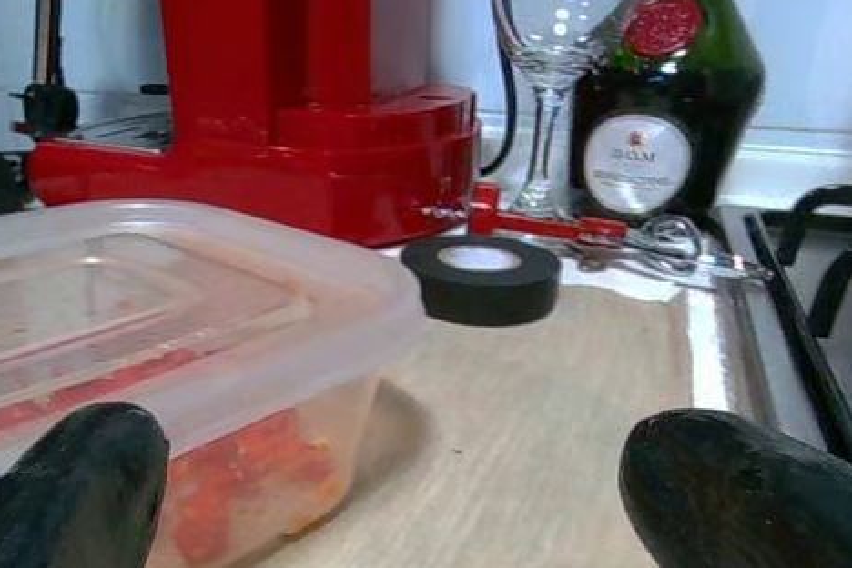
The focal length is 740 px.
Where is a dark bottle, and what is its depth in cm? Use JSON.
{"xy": [663, 110], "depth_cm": 38.0}
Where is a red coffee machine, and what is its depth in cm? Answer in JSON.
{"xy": [312, 124], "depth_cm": 37.0}
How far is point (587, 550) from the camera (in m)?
0.172
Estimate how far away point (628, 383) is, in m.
0.251
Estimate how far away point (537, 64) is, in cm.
38.8
